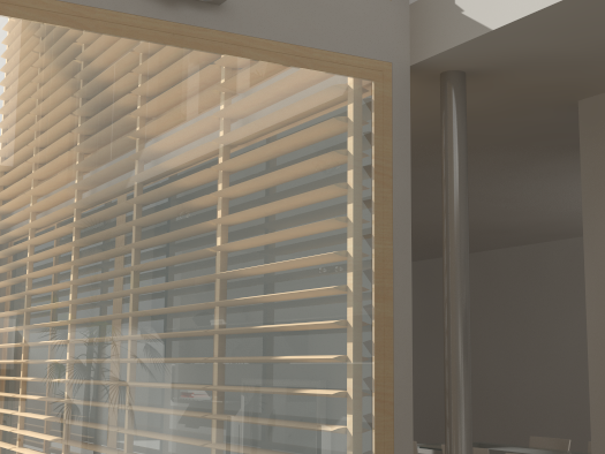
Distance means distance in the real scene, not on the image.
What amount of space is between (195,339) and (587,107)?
2.48 m

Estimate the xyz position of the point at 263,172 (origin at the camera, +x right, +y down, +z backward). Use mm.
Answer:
(-165, -231, -4296)

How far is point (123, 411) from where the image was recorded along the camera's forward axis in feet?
12.7

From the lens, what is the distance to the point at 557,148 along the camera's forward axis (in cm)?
644

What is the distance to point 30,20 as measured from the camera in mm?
3862

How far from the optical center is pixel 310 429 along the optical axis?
4.27 meters

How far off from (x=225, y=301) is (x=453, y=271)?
3.75 feet

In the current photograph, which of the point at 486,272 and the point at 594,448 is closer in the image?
the point at 594,448

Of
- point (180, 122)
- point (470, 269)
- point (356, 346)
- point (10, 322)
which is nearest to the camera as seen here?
point (10, 322)

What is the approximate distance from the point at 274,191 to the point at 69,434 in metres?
1.30

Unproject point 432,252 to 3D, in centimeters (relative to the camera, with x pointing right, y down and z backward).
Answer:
(151, 30, -1199)

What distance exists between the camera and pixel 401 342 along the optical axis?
4.54 m

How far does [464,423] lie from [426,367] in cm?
803

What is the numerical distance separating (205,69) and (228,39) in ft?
0.58

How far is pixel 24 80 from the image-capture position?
12.6 feet

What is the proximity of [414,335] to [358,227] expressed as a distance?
27.8 feet

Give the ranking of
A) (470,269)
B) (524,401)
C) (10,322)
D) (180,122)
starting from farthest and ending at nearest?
1. (470,269)
2. (524,401)
3. (180,122)
4. (10,322)

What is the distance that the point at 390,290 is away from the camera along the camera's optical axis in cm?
454

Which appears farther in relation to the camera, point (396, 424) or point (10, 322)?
point (396, 424)

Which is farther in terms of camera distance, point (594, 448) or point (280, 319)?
point (594, 448)

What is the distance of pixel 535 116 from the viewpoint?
5.67m

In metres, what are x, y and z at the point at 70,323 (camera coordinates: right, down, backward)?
(-0.87, 0.36, -3.81)

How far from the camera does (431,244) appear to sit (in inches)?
443
